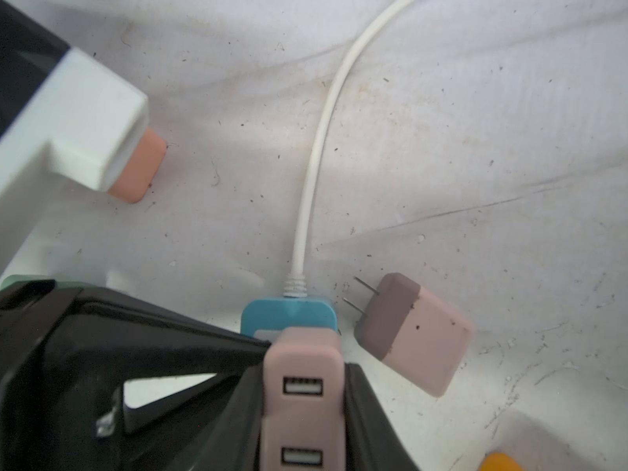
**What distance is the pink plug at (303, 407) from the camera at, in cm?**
Roughly 7.9 centimeters.

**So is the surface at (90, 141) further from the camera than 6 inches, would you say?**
No

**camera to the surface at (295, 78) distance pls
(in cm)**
The surface at (295, 78) sits about 18.7 centimeters away.

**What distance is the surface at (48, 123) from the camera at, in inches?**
2.7 inches or so.

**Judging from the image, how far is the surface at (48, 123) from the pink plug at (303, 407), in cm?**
About 10.5 centimeters.

